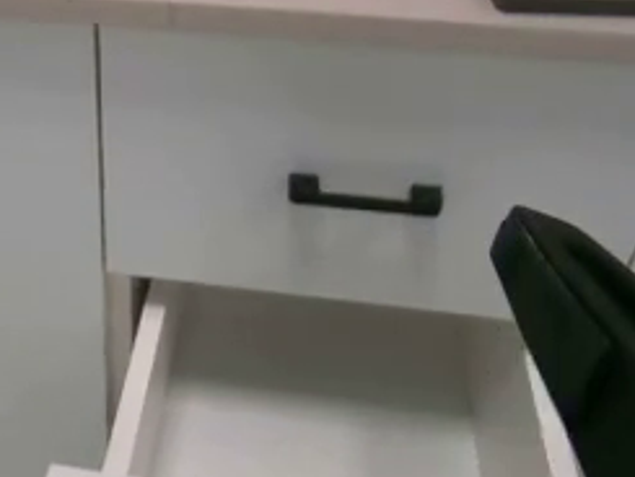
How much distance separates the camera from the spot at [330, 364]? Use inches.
33.4 in

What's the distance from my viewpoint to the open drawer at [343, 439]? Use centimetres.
78.6 cm

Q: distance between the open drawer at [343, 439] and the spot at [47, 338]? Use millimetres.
282 mm

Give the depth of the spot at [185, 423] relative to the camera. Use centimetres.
76.5 cm

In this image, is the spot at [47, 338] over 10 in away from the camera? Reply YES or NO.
YES

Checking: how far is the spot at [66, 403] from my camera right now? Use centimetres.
74.9 cm

